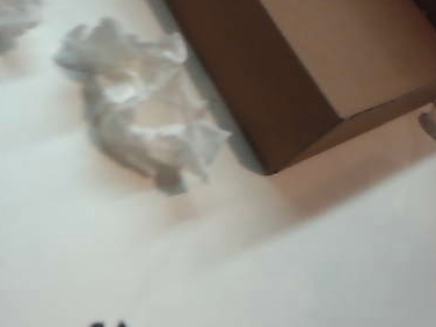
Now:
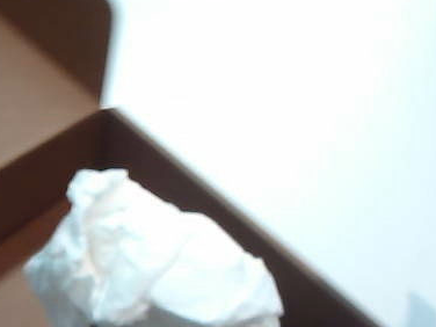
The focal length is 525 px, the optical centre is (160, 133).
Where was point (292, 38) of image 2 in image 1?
out of view
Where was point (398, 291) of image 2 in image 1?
out of view
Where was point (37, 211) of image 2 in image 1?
out of view
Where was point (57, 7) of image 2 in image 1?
out of view
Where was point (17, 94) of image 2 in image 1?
out of view
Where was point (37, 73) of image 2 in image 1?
out of view
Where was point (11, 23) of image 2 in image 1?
out of view
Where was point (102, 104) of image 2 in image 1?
out of view
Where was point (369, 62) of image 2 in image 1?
out of view
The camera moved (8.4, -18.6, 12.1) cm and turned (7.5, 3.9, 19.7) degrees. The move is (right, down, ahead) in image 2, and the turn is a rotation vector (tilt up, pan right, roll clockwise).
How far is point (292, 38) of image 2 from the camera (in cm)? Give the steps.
In image 1: out of view, so can't triangulate
Depth ≈ 46.5 cm
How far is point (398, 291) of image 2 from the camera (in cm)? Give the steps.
In image 1: out of view, so can't triangulate
Depth ≈ 31.8 cm
